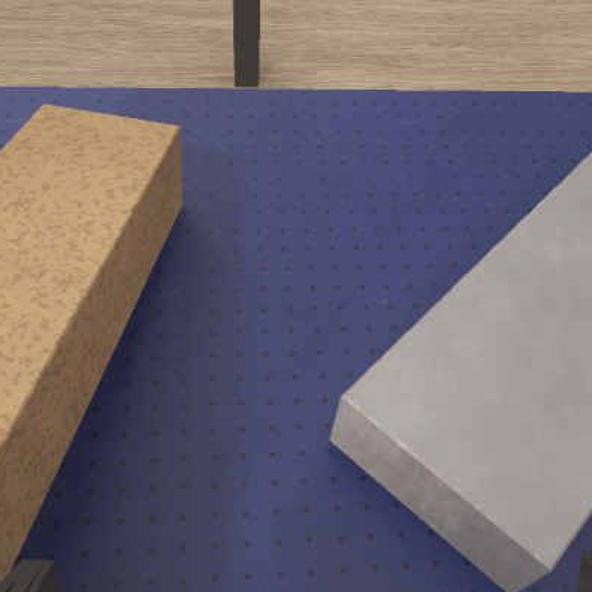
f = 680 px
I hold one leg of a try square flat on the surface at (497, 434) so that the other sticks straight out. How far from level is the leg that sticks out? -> 90°
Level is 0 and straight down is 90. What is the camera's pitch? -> 54°
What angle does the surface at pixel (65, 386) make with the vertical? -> 0°
